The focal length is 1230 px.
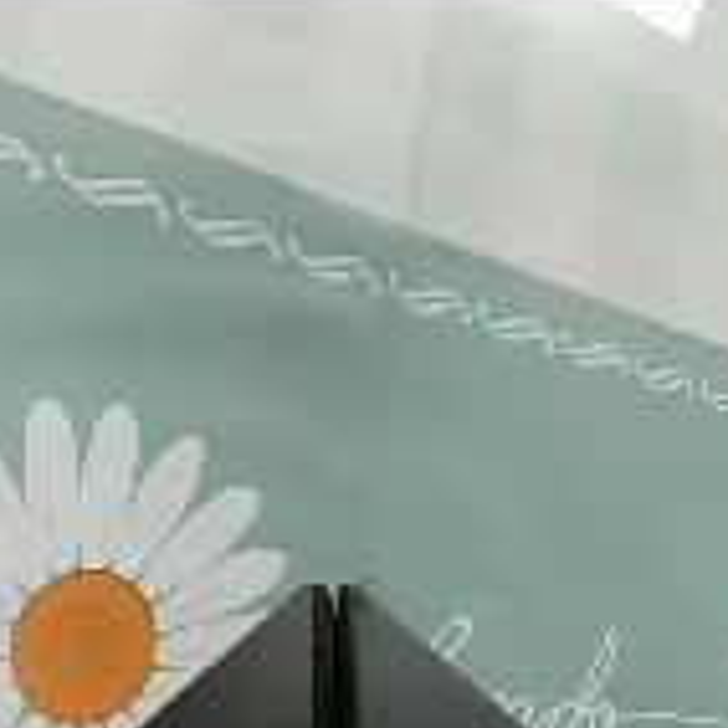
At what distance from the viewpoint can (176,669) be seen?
31.0 cm

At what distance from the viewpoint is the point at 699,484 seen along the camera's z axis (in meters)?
0.435

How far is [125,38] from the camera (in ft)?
1.047

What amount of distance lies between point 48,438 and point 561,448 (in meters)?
0.172

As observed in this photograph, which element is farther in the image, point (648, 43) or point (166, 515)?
point (648, 43)

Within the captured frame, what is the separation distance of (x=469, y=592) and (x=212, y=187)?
142 mm

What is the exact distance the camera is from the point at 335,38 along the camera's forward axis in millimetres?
358

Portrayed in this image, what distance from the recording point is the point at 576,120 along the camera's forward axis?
1.350ft

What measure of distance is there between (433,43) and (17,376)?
0.546ft

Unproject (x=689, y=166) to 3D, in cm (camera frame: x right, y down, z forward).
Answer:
(11.5, -7.0, 44.3)

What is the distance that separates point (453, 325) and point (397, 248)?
0.030 metres

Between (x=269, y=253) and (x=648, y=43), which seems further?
(x=648, y=43)

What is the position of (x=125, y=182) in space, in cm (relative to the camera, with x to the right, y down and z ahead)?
(-6.0, -4.6, 31.5)

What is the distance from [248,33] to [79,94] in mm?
55

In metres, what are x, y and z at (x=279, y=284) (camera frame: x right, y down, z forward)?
(-0.023, -0.022, 0.340)

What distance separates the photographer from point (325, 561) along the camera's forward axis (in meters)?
0.340

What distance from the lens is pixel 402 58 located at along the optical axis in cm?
37.1

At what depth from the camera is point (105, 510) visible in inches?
11.93

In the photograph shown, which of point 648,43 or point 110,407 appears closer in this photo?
point 110,407

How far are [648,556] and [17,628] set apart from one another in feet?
0.723

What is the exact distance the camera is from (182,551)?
12.36 inches
